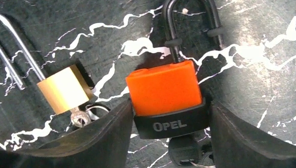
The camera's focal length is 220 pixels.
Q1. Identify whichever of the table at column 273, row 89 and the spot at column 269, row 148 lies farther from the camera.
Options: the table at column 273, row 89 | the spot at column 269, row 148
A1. the table at column 273, row 89

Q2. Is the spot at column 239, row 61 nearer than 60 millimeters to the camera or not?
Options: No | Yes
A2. No

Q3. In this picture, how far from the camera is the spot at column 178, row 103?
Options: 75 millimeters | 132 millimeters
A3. 132 millimeters

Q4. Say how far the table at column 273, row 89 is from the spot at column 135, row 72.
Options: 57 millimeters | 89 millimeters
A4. 89 millimeters

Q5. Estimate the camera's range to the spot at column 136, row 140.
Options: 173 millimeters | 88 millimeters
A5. 173 millimeters

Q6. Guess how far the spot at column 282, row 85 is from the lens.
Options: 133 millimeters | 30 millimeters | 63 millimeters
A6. 133 millimeters

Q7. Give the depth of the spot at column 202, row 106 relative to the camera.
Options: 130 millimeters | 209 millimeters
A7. 130 millimeters

